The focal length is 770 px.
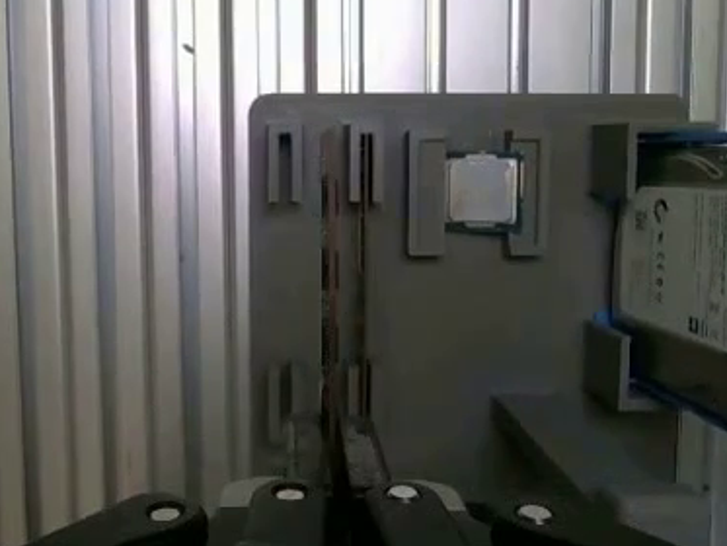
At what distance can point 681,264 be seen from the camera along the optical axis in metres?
0.320

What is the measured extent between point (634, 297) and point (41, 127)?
0.924 ft

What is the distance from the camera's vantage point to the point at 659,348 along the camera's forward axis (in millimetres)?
339

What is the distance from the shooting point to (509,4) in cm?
36.4

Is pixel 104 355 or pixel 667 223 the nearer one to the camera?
pixel 667 223

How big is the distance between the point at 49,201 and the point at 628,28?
286 mm

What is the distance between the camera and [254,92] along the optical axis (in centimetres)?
35.6

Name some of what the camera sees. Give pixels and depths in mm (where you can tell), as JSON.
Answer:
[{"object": "grey fixture plate", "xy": [429, 375], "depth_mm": 377}, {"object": "aluminium table", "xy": [75, 143], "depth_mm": 349}, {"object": "square silver processor chip", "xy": [486, 188], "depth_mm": 359}, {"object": "ram", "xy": [332, 277]}]

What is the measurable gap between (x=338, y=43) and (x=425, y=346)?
5.85 inches

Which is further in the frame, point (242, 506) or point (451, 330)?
point (451, 330)

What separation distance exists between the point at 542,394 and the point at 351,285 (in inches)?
4.21

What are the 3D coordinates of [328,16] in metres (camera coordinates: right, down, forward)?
(-0.016, -0.120, 0.355)

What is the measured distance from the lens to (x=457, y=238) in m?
0.369

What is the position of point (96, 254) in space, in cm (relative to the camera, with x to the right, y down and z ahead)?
(-12.8, -0.9, 35.8)

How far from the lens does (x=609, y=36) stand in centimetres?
37.2

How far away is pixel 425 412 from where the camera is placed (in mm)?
379

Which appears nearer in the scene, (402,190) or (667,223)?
(667,223)

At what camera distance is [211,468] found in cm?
37.9
